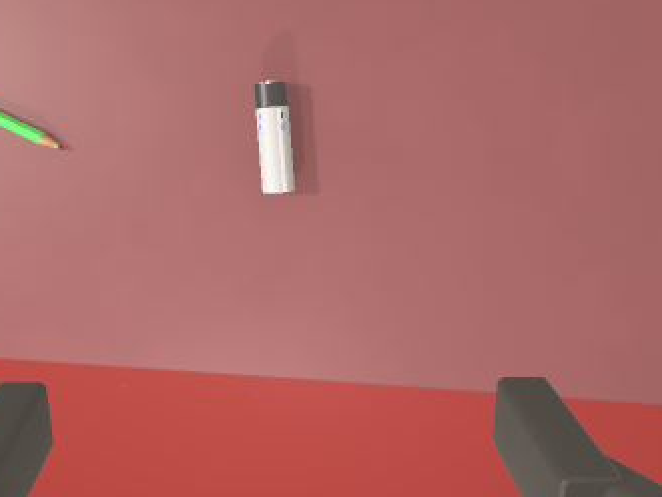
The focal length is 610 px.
depth of the battery @ <274, 136>	37.7 cm
measured depth of point <4, 246>	42.7 cm
point <433, 214> depth value	40.3 cm
measured depth of the pencil @ <4, 120>	39.9 cm
depth at point <154, 0>	38.4 cm
point <615, 292> z distance from camera	40.6 cm
